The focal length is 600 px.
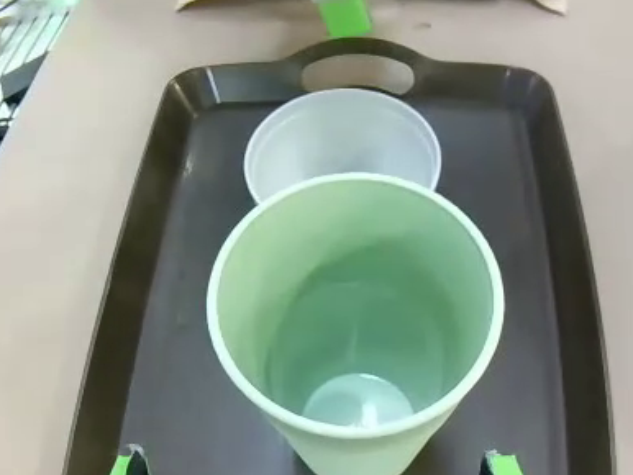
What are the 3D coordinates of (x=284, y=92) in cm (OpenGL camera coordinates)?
(-2.4, 11.2, -44.8)

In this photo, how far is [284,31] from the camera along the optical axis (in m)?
0.505

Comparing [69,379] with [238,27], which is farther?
[238,27]

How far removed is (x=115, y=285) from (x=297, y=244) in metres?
0.177

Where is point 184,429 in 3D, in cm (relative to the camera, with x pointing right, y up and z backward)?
(-7.4, -10.6, -31.3)

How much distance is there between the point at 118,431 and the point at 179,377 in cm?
4.8

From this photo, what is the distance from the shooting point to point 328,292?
0.244 meters

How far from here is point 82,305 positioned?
36.9 centimetres

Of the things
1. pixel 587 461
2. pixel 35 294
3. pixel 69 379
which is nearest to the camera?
pixel 587 461

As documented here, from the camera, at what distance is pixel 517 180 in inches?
15.38

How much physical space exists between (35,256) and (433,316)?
29.9 centimetres

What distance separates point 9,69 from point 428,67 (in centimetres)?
63.6

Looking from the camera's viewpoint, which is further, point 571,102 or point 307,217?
point 571,102

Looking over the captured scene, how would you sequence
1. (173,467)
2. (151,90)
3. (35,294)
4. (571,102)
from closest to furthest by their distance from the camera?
(173,467) < (35,294) < (571,102) < (151,90)

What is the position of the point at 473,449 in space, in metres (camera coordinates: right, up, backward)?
(0.084, -0.111, -0.294)

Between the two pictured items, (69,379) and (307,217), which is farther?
(69,379)

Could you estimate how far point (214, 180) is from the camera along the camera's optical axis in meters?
0.411

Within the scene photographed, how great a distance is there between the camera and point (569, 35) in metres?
0.482

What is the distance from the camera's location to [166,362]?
336 millimetres

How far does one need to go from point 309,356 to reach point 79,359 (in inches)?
6.35

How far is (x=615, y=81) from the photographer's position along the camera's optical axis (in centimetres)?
44.6

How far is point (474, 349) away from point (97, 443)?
0.225 m

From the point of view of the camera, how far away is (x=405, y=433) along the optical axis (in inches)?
5.91
